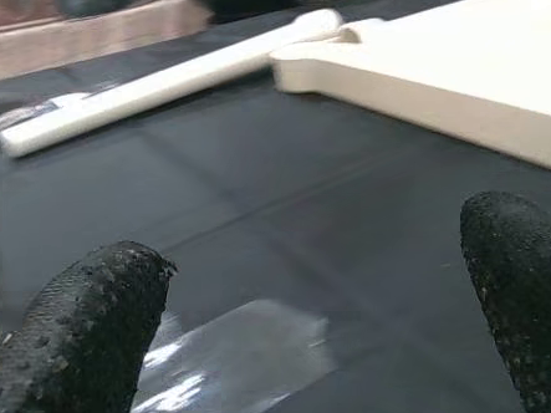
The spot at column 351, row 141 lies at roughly 39.1 centimetres from the camera.
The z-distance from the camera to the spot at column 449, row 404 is 18.3 centimetres.
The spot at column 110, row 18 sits 114.2 centimetres from the camera.
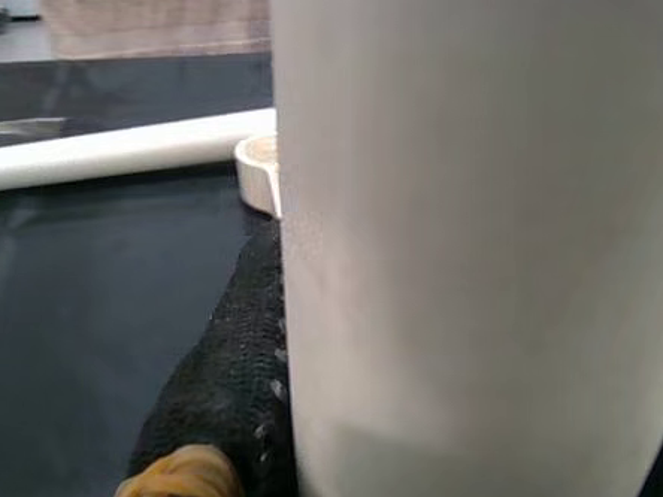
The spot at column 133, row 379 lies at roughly 28.8 centimetres from the camera.
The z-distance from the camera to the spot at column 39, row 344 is 30.8 centimetres.
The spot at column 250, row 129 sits 43.4 centimetres from the camera.
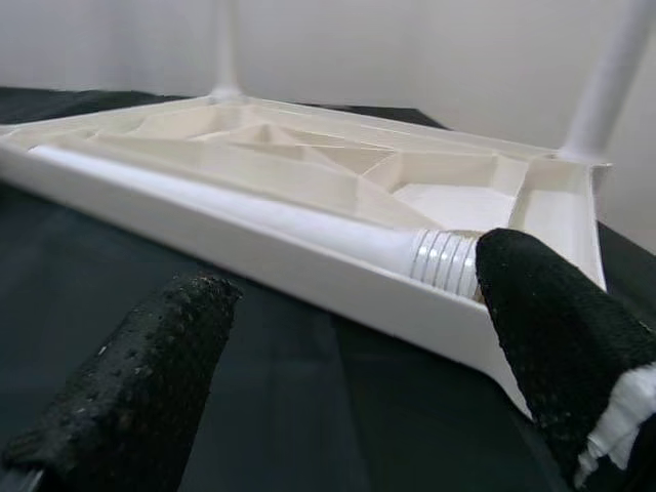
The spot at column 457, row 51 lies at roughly 84.8 centimetres from the camera.
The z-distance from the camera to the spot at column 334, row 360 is 22.0 centimetres.
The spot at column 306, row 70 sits 84.3 centimetres from the camera.
